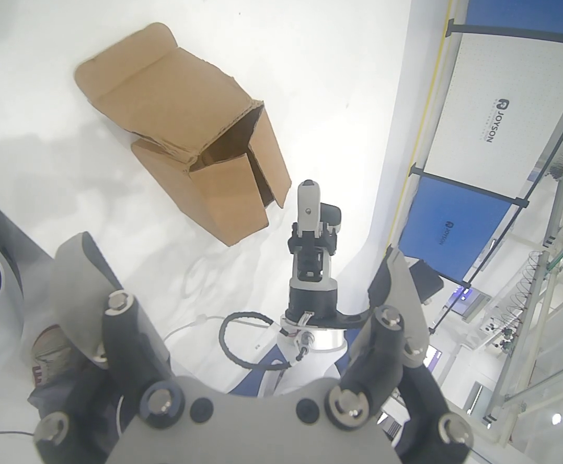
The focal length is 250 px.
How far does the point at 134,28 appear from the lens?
15.8 centimetres

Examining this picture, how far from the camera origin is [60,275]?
79mm

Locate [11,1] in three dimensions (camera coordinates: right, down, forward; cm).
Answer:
(-14.4, -12.6, 10.6)

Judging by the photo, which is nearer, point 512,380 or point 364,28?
point 364,28

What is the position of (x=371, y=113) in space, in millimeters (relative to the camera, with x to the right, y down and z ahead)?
(163, -216, 471)

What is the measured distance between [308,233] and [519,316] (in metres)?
6.77

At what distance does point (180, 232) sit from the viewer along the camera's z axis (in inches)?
10.21

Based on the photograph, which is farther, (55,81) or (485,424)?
(485,424)

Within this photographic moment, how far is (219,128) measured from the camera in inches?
5.93

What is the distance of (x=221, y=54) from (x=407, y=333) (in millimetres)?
247

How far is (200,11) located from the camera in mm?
186

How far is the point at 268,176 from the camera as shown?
19.4 cm

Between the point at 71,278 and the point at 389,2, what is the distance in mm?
513

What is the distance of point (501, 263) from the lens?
4839 mm

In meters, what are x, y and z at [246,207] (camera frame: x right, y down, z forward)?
(-0.026, -0.018, 0.188)

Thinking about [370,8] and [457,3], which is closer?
[370,8]

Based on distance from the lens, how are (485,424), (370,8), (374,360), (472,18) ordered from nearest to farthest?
1. (374,360)
2. (370,8)
3. (472,18)
4. (485,424)

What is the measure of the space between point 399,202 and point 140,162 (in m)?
3.81

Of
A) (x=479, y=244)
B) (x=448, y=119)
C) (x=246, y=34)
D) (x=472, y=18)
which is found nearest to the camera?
(x=246, y=34)

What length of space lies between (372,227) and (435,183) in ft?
2.92

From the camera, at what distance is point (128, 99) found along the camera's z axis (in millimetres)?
154

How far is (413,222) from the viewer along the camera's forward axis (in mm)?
3628

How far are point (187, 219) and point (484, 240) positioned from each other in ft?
12.35
